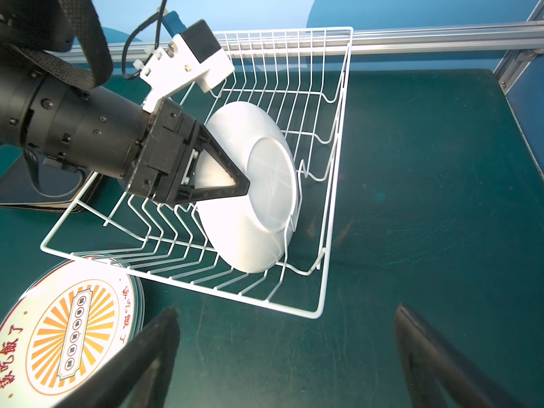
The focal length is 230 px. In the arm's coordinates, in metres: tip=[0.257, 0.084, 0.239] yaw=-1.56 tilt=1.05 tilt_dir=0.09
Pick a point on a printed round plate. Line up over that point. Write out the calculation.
Printed round plate: at (58, 336)
Spot straight below the gripper: (304, 336)
Offset right in the picture: about -0.341 m
Offset up in the picture: about 0.002 m
Picture right, in the arm's axes = (cos(yaw), sin(yaw)) = (cos(-1.56), sin(-1.56)) = (0.011, -1.000)
Picture up, in the arm's axes = (-sin(yaw), cos(yaw)) = (1.000, 0.011)
Move = offset right * picture right + offset up * picture up = -0.341 * (0.011, -1.000) + 0.002 * (1.000, 0.011) = (-0.002, 0.341) m
Target = tip + move = (0.257, 0.084) + (-0.002, 0.341) = (0.255, 0.425) m
Length of the move = sqrt((-0.002)^2 + 0.341^2) = 0.341 m
Lined up to begin with (within 0.02 m)? 0.341 >= 0.02, so no
